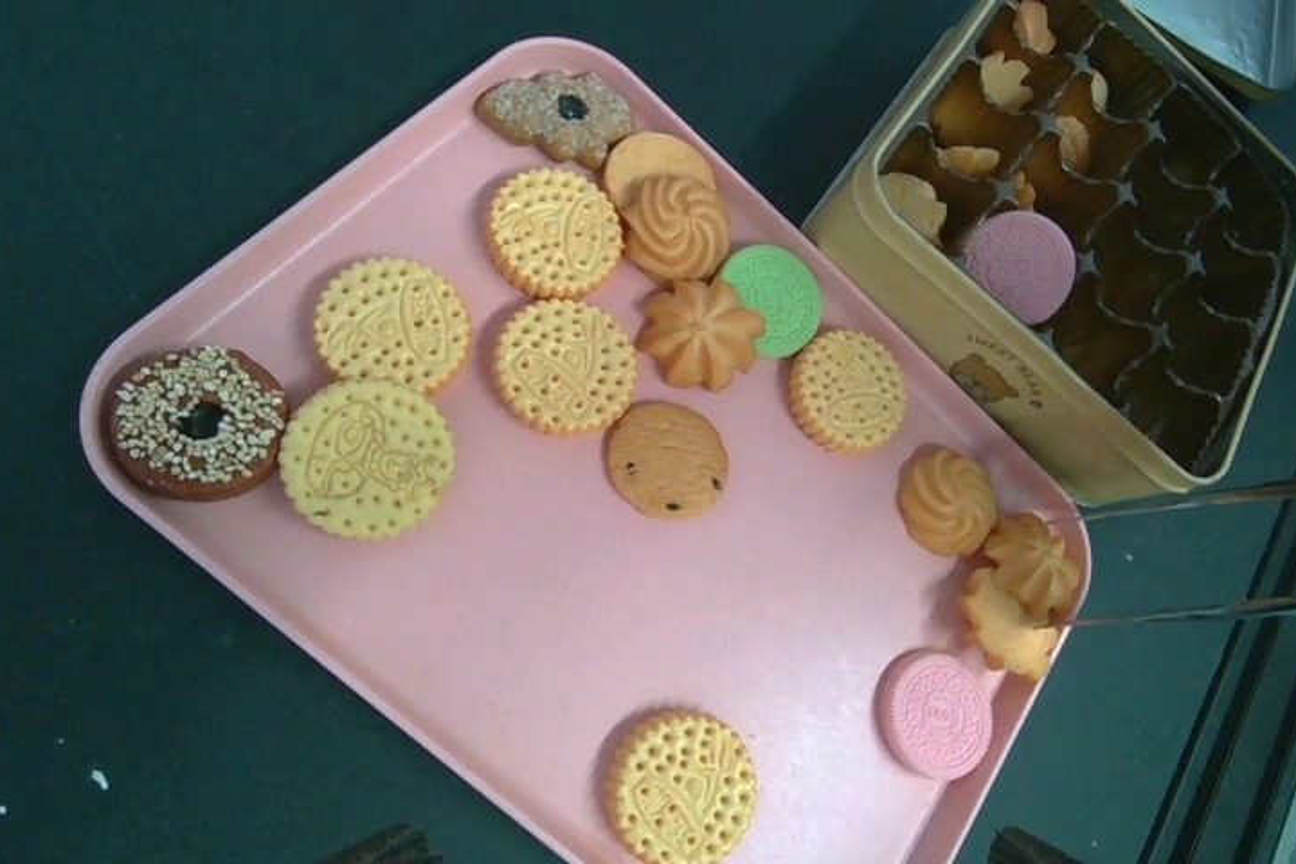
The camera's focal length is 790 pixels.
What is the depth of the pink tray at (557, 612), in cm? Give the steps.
Physical span ~ 22.0 cm
Opposite edges: (406, 732), (842, 275)
Span in pixels = sqrt((842 - 406)**2 + (732 - 275)**2) = 632 px
Distance from the camera = focal length * physical span / span in pixels = 790 * 22.0 / 632 = 27.5 cm
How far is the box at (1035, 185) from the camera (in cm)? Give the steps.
Physical span ~ 18.5 cm
Opposite edges: (918, 71), (1251, 396)
Span in pixels = sqrt((1251 - 918)**2 + (396 - 71)**2) = 465 px
Distance from the camera = focal length * physical span / span in pixels = 790 * 18.5 / 465 = 31.4 cm
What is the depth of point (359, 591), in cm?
23.2
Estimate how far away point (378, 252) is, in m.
0.256
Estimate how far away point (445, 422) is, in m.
0.240
